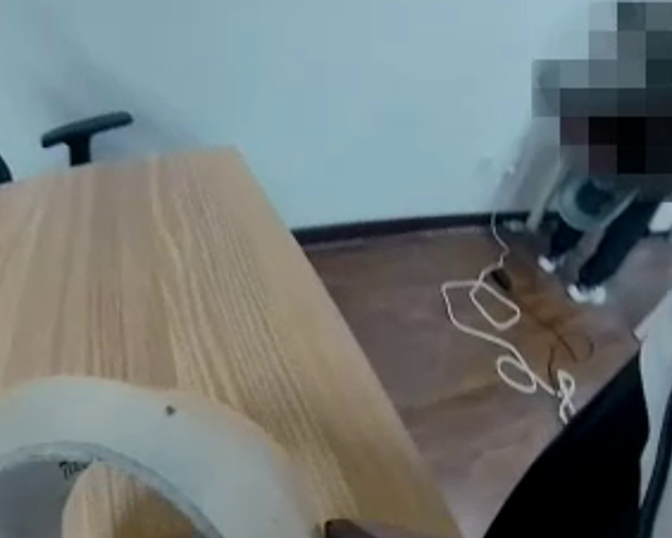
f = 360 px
point column 411, row 205 distance from lens: 180.1 cm
distant one of point column 108, row 184, point column 232, row 51: point column 232, row 51
point column 310, row 63 z distance from camera: 118.4 cm
camera depth of point column 280, row 55: 112.3 cm
point column 296, row 246 range from camera: 30.5 cm
point column 534, row 108 depth from viewpoint: 171.9 cm
